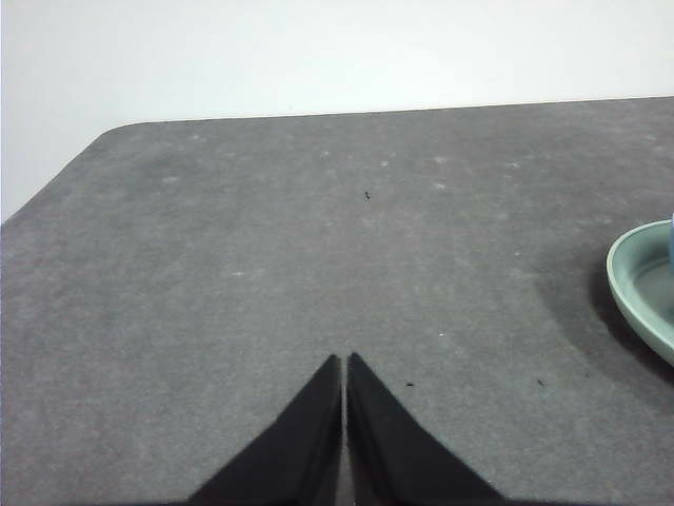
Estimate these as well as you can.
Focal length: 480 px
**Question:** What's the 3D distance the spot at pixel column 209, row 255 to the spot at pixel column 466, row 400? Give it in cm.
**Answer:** A string stretched from the spot at pixel column 209, row 255 to the spot at pixel column 466, row 400 would measure 23.2 cm.

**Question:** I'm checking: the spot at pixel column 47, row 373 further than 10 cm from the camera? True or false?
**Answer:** True.

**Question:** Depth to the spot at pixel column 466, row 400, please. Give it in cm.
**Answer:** The z-distance from the camera to the spot at pixel column 466, row 400 is 25.9 cm.

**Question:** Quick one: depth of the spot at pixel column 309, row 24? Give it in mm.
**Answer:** The camera sees the spot at pixel column 309, row 24 at a depth of 637 mm.

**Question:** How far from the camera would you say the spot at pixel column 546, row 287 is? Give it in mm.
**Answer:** The camera is separated from the spot at pixel column 546, row 287 by 342 mm.

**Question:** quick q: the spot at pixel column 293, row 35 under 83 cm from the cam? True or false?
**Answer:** True.

